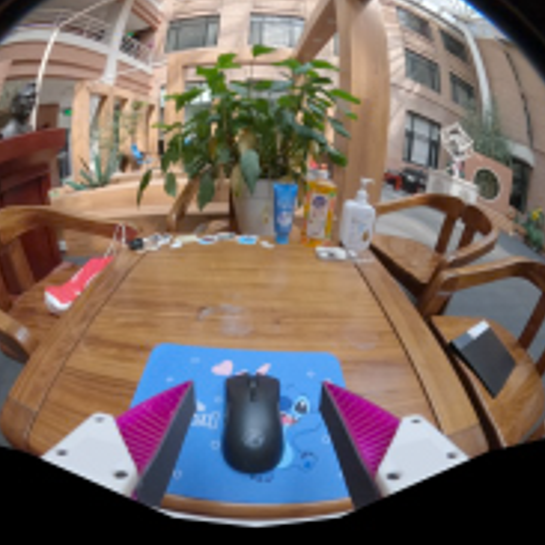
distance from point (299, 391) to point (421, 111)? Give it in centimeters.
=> 840.4cm
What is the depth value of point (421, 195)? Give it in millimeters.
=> 1400mm
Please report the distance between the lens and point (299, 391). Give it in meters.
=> 0.293m
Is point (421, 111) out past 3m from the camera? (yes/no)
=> yes
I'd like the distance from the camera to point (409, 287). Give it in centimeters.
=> 101.6cm
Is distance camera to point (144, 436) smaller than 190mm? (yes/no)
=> yes
